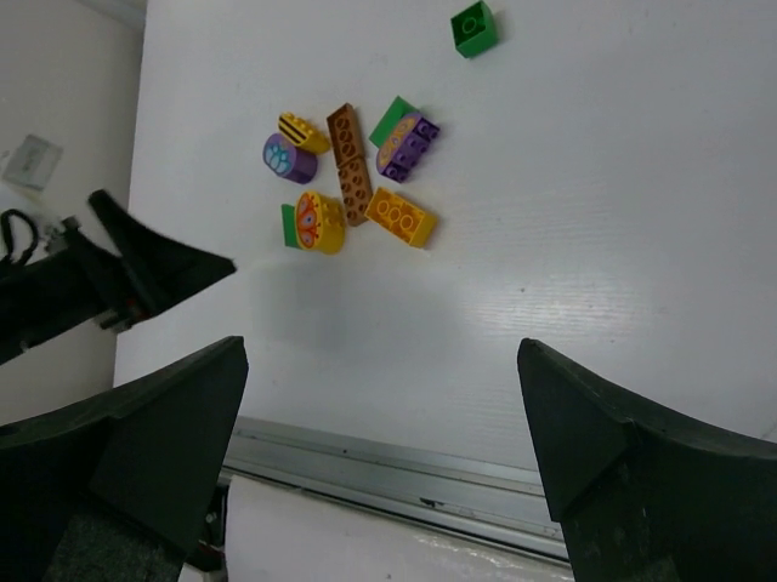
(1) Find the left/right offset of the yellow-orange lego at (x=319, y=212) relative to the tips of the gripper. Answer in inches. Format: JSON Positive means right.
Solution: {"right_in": -2.9}
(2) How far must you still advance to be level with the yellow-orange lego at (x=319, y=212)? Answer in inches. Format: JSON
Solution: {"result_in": 11.0}
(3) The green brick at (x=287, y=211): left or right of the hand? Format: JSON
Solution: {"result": "left"}
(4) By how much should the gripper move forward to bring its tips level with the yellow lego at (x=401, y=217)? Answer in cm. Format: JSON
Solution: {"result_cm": 24.1}
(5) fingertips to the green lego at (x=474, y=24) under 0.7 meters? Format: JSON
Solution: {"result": true}
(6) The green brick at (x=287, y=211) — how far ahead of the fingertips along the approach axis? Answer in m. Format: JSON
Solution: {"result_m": 0.302}
